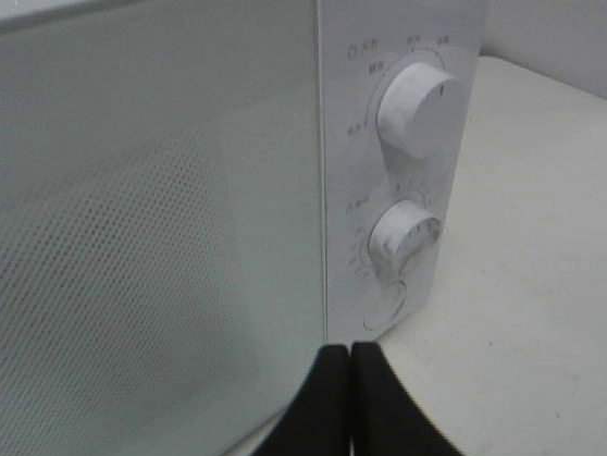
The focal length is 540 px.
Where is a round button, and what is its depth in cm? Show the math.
Position in the image: (422, 106)
Edges: (401, 149), (444, 71)
Size in pixels = sqrt((444 - 401)^2 + (149 - 71)^2) = 89 px
Real size: about 4.1 cm
Depth = focal length * real size / size in pixels = 540 * 4.1 / 89 = 24.9 cm
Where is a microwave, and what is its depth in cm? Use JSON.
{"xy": [226, 171], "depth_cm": 20.0}
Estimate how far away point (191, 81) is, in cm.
17.0
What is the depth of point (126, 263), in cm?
18.7
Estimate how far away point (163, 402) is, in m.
0.248
